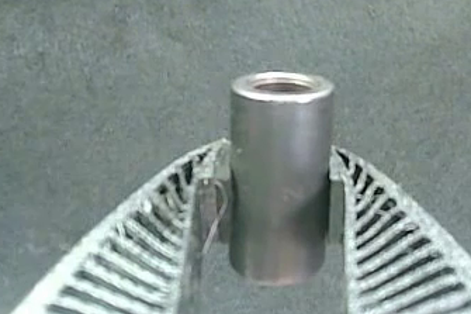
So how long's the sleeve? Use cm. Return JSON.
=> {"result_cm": 4.2}
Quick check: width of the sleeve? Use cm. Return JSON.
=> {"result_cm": 1.9}
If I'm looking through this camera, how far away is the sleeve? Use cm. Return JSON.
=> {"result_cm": 11.9}
